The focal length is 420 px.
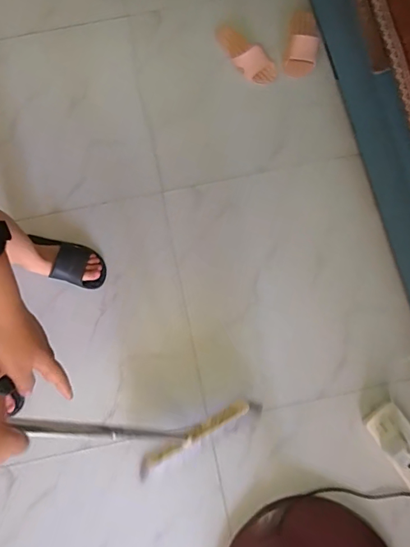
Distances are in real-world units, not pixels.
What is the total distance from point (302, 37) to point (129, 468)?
1.264m

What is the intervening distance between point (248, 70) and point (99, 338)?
34.67 inches

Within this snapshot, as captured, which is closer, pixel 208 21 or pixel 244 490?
pixel 244 490

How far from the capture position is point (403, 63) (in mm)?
824

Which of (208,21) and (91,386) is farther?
(208,21)

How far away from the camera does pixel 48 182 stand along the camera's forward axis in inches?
45.99

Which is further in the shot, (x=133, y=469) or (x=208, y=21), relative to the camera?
(x=208, y=21)

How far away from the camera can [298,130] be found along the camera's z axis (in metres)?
1.219

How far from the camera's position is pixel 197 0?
1295 mm

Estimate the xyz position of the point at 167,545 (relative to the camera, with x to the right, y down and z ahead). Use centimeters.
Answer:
(-9.5, 59.1, 114.2)

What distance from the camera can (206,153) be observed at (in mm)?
1224

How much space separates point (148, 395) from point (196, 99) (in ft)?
2.804

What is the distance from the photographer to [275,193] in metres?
1.194

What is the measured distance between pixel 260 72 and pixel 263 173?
31.6 centimetres

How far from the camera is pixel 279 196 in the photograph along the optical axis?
47.06 inches

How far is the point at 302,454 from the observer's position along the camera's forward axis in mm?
1170

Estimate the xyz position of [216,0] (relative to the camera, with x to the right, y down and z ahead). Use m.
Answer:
(0.043, -0.938, 1.293)

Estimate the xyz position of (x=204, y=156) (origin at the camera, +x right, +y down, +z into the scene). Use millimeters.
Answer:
(-3, -355, 1220)

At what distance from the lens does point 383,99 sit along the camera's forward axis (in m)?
1.124

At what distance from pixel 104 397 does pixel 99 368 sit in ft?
0.219

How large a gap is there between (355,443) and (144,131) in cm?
98.2
